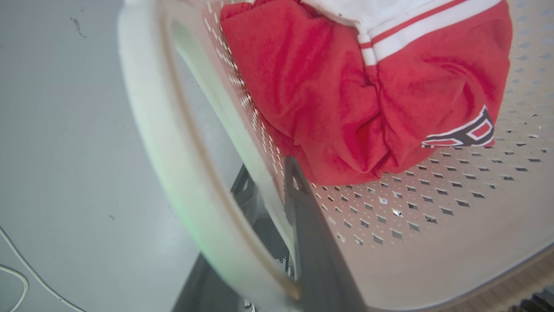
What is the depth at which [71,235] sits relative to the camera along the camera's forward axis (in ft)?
1.526

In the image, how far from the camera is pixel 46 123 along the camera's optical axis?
0.410 meters

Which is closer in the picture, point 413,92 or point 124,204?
point 413,92

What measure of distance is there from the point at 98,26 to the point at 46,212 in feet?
1.390

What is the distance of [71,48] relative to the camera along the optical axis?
38.8 cm

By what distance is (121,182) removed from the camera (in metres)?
0.461

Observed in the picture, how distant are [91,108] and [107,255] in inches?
13.22

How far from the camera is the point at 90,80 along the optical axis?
40.8cm

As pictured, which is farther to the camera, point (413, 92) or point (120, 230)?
point (120, 230)

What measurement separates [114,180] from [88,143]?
0.094 m

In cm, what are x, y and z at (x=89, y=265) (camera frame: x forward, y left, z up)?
(46.6, 43.1, -26.8)

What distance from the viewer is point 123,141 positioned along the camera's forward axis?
1.456 ft

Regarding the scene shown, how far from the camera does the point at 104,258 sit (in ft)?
1.557

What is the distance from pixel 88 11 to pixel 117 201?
391 millimetres

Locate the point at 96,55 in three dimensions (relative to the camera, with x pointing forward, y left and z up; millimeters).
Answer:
(399, 353, 186)

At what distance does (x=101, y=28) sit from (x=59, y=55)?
0.097 m

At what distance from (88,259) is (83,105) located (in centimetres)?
35.2

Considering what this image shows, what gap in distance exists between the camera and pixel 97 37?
1.289 feet

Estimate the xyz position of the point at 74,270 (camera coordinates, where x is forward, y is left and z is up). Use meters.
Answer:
(0.455, 0.461, -0.276)

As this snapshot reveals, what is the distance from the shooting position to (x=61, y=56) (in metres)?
0.388
